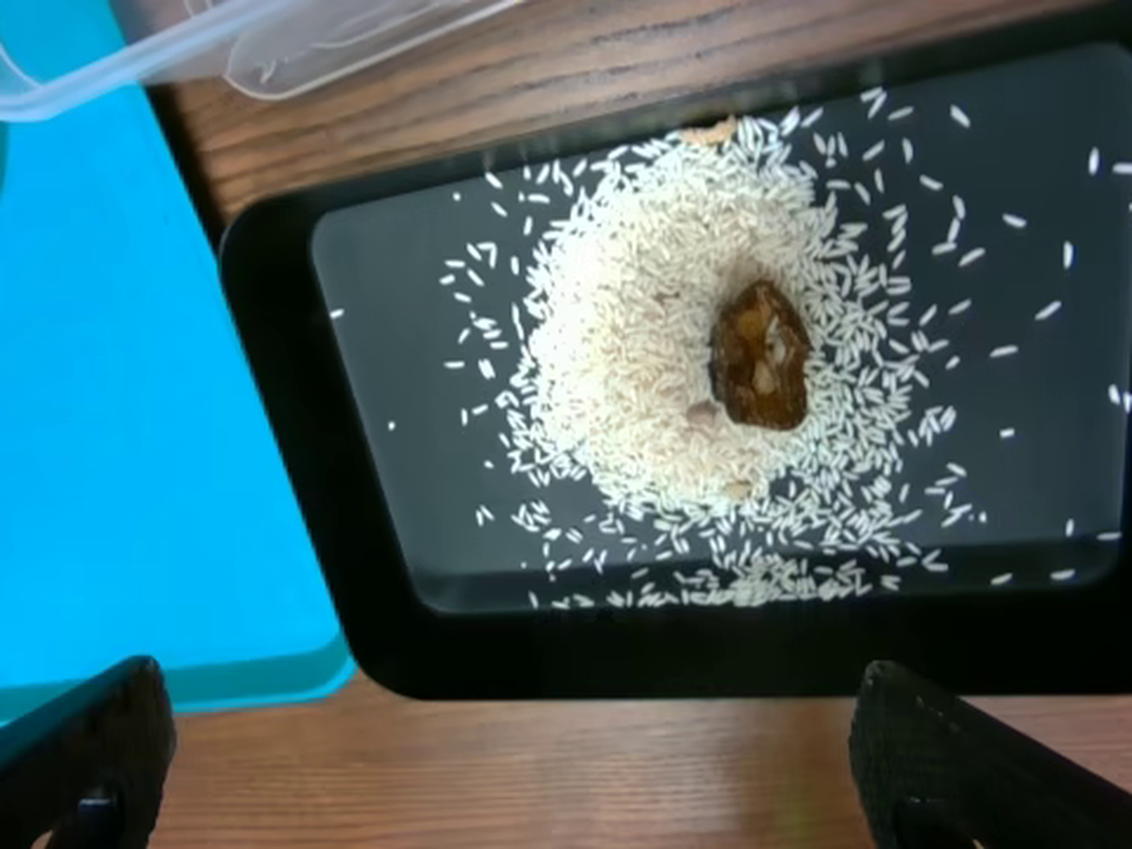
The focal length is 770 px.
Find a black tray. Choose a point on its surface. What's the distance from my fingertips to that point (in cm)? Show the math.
Where the fingertips would meet: at (506, 702), depth ≈ 9.5 cm
Black tray: at (1119, 633), depth ≈ 23.7 cm
Forward = object depth - fingertip depth = 23.7 - 9.5 = 14.2 cm
Right of the fingertips ≈ 19.1 cm
Down from the fingertips ≈ 3.1 cm
Straight-line distance = √(forward² + right² + down²) = √(14.2² + 19.1² + 3.1²) = 24.0 cm
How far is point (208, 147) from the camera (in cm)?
26.5
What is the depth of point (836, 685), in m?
0.253
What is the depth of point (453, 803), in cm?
36.2
